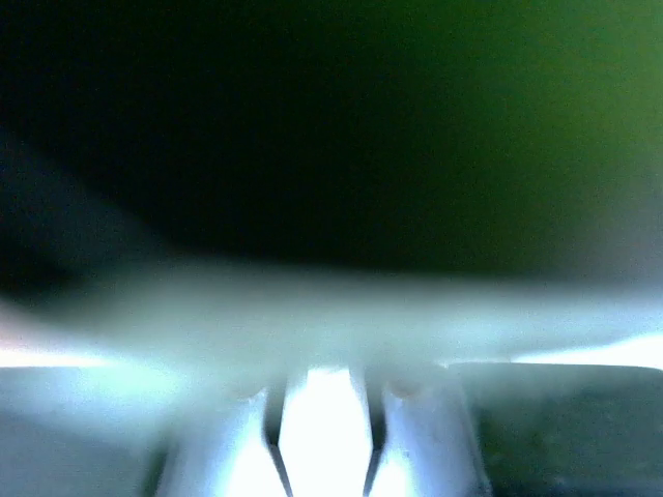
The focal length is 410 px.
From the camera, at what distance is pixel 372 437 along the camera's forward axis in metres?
0.056

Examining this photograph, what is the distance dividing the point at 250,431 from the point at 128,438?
0.023 metres

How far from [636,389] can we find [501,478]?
1.5cm

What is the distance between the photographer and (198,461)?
4.0cm

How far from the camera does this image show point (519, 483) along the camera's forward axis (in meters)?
0.030

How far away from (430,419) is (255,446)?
3.0cm

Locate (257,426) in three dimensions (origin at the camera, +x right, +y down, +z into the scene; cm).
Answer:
(-0.9, 2.3, 5.2)

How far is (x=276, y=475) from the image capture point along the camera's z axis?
70 millimetres

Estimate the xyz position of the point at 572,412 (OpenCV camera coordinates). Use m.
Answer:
(0.019, 0.013, 0.031)

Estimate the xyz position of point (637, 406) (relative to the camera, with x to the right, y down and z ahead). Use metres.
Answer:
(0.025, 0.013, 0.033)

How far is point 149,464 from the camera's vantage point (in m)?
0.030

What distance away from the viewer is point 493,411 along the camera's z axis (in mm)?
33

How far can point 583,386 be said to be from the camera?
3.3 centimetres

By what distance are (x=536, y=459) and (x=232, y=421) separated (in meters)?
0.033

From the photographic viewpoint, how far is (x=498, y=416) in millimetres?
33

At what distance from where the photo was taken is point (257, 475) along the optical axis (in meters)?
0.062
